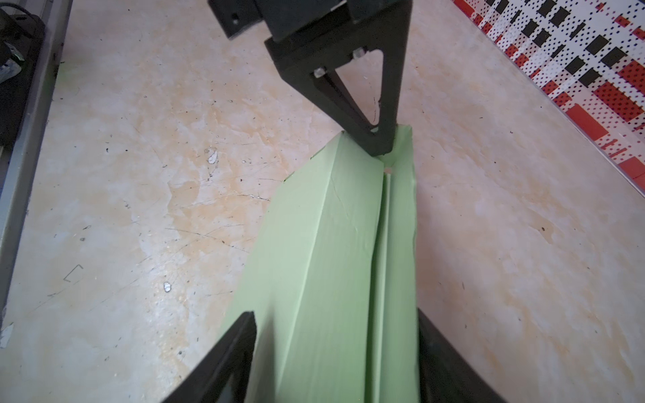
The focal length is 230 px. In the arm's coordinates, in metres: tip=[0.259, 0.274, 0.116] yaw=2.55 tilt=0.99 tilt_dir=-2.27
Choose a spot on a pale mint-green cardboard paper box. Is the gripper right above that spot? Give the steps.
Pale mint-green cardboard paper box: at (331, 262)
Spot straight below the gripper: (324, 325)
Gap right in the image ≈ 0.003 m
Gap up in the image ≈ 0.024 m
Image right, in the arm's axes = (cos(yaw), sin(yaw)) = (cos(2.55), sin(2.55)) = (-0.830, 0.558)
Image up, in the arm's axes = (-sin(yaw), cos(yaw)) = (-0.558, -0.830)
Move = gap right × image right + gap up × image up = 0.003 × (-0.830, 0.558) + 0.024 × (-0.558, -0.830) = (-0.016, -0.018) m
New position = tip + move = (0.259, 0.274) + (-0.016, -0.018) = (0.243, 0.256) m
Length of the move = √((-0.016)² + (-0.018)²) = 0.024 m
Lined up (within 0.02 m)? 0.024 ≥ 0.02, so no
